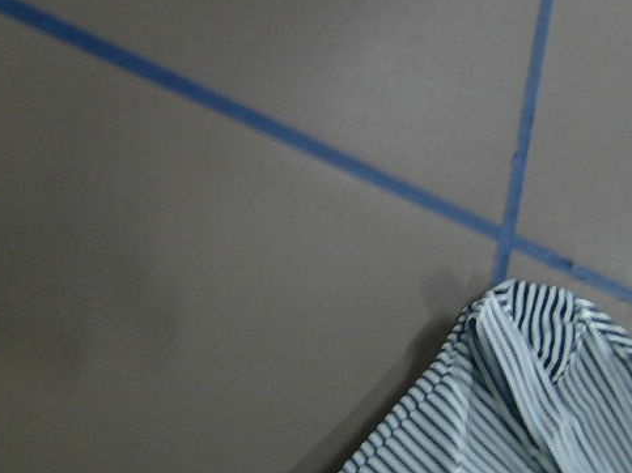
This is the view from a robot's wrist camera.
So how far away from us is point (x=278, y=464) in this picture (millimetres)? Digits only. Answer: 271
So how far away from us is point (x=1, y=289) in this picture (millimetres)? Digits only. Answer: 243
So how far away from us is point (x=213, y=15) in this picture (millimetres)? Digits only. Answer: 307
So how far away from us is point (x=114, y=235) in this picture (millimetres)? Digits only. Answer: 265
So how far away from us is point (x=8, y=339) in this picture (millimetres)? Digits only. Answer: 240
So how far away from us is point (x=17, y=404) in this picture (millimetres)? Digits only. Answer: 236
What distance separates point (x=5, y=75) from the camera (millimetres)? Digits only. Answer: 261
